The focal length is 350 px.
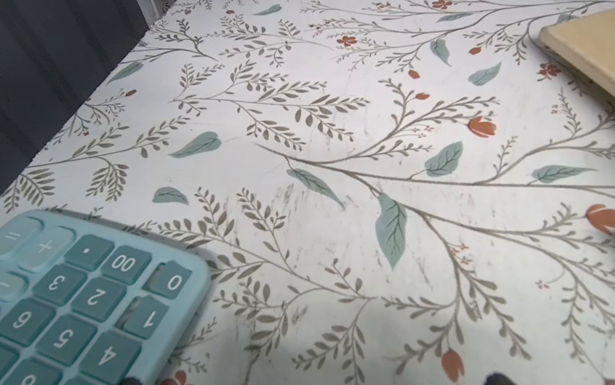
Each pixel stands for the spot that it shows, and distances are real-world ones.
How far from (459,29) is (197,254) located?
24.7 cm

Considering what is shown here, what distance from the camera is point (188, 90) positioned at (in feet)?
0.85

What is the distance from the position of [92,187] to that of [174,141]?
0.176ft

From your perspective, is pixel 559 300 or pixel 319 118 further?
pixel 319 118

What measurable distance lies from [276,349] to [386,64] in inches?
7.82

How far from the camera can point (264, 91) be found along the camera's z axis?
0.816ft

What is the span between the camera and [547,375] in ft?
0.41

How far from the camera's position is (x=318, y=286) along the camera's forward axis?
0.15 meters

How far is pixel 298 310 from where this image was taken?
0.489ft

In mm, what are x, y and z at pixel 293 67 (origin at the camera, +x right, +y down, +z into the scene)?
(-10, -88, 263)

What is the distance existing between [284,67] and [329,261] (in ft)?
0.52

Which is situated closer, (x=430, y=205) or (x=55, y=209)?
(x=430, y=205)

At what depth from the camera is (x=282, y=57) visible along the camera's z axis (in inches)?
10.76

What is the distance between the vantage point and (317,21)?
30.1 cm

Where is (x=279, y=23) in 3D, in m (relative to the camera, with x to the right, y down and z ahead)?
(-0.024, -0.138, 0.305)

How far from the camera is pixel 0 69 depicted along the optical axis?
0.872ft

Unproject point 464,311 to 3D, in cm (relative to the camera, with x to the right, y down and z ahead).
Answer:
(6.5, 4.6, 14.2)

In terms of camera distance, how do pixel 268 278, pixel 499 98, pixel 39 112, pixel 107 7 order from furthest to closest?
pixel 107 7 → pixel 39 112 → pixel 499 98 → pixel 268 278

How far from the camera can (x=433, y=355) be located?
13.3cm

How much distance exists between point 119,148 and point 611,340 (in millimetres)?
270

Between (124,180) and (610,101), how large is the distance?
29.5cm

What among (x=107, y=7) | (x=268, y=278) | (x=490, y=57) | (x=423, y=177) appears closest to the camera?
(x=268, y=278)

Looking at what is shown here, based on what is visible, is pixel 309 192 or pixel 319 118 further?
pixel 319 118
